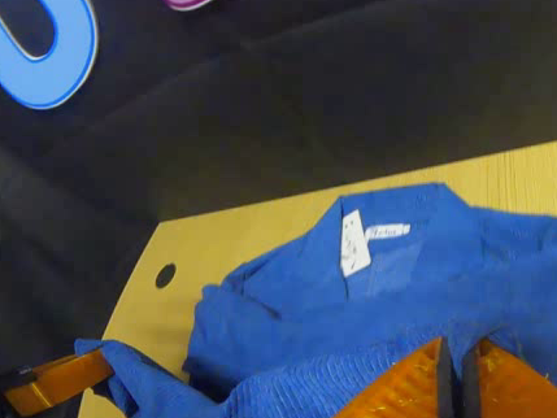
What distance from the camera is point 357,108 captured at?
1.367 ft

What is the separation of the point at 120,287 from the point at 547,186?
0.877 m

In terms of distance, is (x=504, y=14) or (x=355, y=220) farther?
(x=355, y=220)

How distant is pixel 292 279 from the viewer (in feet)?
1.584

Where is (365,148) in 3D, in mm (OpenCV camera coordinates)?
(100, -79, 471)

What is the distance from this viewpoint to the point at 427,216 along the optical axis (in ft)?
1.343

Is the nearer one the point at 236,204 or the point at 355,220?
the point at 355,220

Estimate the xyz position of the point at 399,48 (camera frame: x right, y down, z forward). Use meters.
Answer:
(0.098, -0.161, 0.333)

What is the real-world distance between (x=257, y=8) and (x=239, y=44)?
5.3 centimetres

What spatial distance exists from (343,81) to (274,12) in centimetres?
10.5

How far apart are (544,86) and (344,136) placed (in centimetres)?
22.8

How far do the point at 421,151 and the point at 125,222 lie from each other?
62.5cm

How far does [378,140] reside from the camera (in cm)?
45.2

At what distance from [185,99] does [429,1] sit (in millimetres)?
312

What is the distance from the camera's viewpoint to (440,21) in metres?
0.293

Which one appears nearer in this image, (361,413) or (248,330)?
(361,413)

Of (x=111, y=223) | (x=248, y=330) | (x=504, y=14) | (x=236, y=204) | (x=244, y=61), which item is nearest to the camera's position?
(x=504, y=14)

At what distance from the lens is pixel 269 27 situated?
0.360 m

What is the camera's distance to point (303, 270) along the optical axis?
1.581 ft

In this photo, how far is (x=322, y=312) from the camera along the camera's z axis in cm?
41.7

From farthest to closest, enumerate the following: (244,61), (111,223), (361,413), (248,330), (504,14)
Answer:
1. (111,223)
2. (248,330)
3. (244,61)
4. (504,14)
5. (361,413)

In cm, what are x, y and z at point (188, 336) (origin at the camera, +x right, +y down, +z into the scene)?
(-13.7, 19.3, 54.4)

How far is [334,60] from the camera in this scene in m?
0.371
